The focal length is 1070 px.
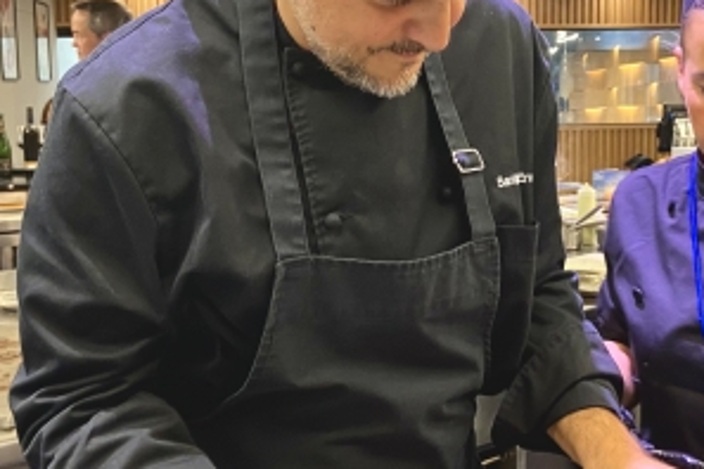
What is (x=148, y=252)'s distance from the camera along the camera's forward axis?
116 centimetres

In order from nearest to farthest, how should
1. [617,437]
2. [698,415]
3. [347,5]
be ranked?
[347,5] < [617,437] < [698,415]

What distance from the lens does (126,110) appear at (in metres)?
1.15

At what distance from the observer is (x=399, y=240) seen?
125 cm

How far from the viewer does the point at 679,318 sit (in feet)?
5.94

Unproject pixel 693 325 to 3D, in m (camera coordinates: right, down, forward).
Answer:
(0.58, 0.16, 1.79)

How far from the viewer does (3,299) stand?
3.12 metres

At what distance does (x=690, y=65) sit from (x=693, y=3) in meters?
0.11

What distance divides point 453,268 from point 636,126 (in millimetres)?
13318

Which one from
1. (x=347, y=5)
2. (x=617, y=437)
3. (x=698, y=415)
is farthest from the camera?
(x=698, y=415)

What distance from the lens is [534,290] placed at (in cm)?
149

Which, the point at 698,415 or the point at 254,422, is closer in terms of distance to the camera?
the point at 254,422

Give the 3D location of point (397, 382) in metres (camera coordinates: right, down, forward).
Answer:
(0.05, 0.17, 1.23)

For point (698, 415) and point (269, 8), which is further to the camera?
point (698, 415)

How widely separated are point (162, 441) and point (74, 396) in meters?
0.11

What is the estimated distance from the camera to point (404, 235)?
1259mm

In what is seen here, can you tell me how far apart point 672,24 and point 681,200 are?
12603 mm

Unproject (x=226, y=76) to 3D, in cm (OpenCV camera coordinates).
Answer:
(-14, -18, 122)

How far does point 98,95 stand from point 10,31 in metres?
11.2

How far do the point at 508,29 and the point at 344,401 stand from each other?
1.83 feet

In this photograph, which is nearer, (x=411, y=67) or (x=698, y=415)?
(x=411, y=67)

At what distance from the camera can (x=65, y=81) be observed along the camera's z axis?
1219 millimetres

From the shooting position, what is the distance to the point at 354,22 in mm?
1087
